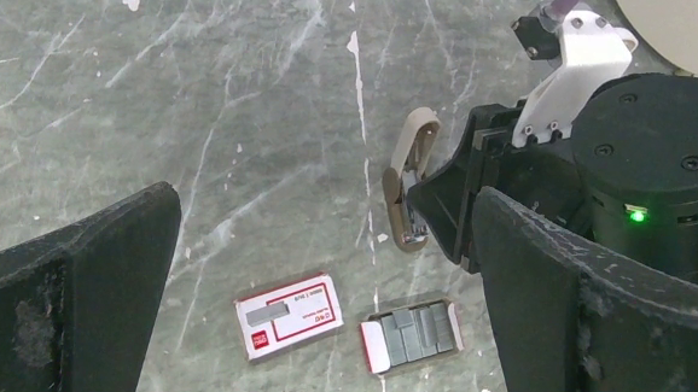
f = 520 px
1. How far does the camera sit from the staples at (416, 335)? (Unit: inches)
about 15.1 in
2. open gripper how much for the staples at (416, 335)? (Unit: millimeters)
about 40 mm
